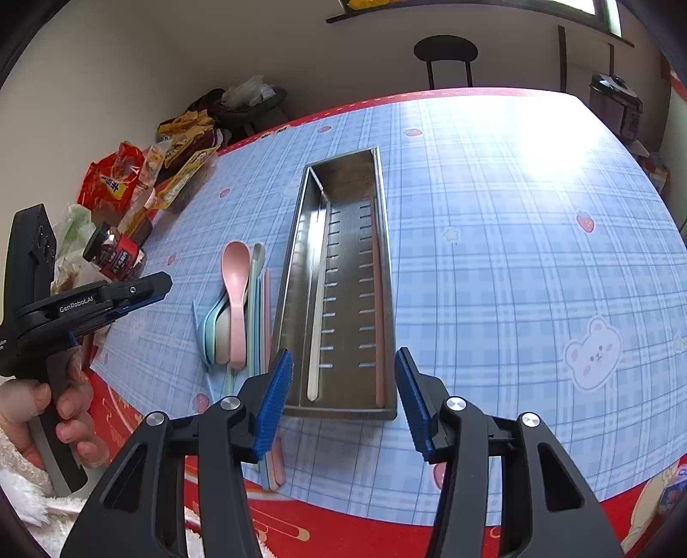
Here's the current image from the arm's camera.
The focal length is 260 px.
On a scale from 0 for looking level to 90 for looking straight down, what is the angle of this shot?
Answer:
around 54°
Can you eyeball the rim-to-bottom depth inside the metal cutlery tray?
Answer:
around 4.0cm
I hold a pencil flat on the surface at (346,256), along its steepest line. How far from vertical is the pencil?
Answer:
around 89°
